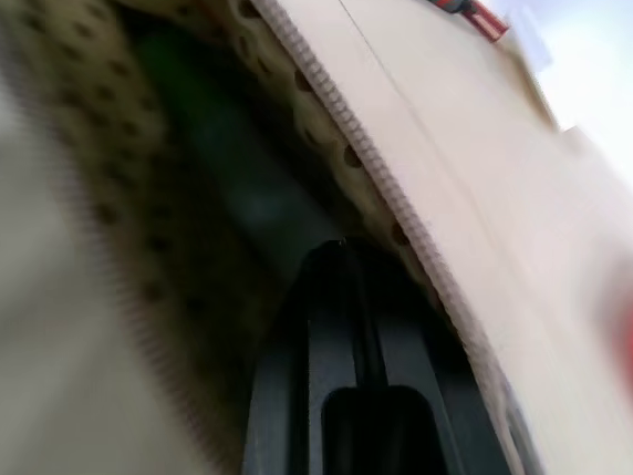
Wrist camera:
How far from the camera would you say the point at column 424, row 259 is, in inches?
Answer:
About 2.8 inches.
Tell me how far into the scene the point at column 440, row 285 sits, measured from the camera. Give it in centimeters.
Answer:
About 6.7 centimeters.
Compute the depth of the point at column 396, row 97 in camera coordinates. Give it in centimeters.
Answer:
About 27.9 centimeters.
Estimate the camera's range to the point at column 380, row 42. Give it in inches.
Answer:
About 12.2 inches.
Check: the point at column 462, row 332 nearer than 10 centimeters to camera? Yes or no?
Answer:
Yes.
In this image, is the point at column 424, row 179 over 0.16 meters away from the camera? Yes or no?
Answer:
Yes.
